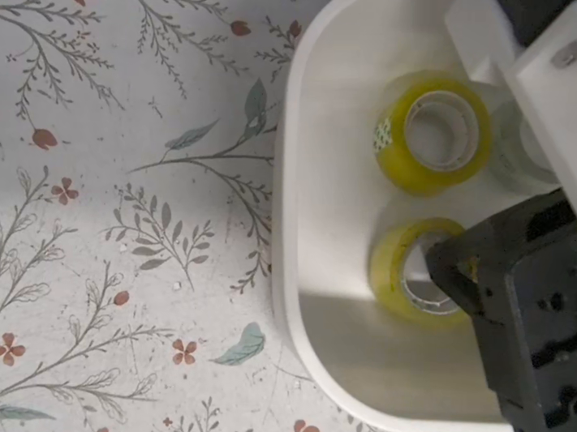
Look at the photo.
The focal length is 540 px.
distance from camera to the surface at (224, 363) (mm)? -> 257 mm
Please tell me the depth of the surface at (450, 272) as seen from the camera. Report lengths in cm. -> 26.2 cm
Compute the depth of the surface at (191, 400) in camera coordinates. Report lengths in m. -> 0.250 m
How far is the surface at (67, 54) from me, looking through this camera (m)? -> 0.260 m
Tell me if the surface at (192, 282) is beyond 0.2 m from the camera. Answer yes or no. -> Yes
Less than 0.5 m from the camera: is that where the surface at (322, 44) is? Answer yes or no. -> Yes
